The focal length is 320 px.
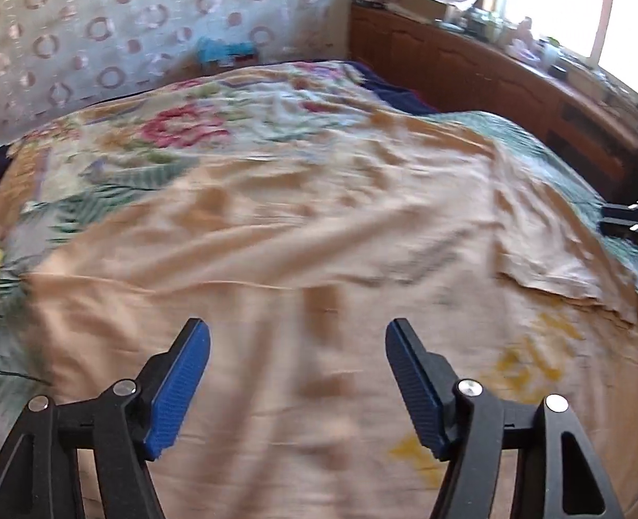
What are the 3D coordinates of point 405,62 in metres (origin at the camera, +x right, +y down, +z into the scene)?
(0.481, -1.040, 1.445)

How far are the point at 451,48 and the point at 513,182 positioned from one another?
1333mm

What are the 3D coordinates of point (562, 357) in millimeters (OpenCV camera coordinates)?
(168, 68, 166)

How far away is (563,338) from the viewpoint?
0.574 feet

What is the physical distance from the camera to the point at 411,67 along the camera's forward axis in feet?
4.689

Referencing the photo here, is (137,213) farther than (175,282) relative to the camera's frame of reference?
Yes

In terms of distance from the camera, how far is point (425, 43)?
127.3cm

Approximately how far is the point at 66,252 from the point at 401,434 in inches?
9.26

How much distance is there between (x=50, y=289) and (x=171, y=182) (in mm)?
121

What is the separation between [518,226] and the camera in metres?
0.239

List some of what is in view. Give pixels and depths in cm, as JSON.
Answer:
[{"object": "wooden cabinet", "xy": [487, 74], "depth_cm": 108.1}, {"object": "peach garment", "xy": [305, 250], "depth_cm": 19.9}]

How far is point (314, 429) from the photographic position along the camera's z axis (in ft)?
0.450

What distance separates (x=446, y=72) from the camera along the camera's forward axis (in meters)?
1.260

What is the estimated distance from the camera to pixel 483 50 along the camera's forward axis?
103.8cm

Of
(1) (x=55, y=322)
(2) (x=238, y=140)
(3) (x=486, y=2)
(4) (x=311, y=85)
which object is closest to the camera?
(1) (x=55, y=322)

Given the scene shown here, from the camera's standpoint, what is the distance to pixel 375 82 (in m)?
1.088

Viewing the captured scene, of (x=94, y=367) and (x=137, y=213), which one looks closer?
(x=94, y=367)

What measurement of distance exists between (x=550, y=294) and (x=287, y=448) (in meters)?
0.211
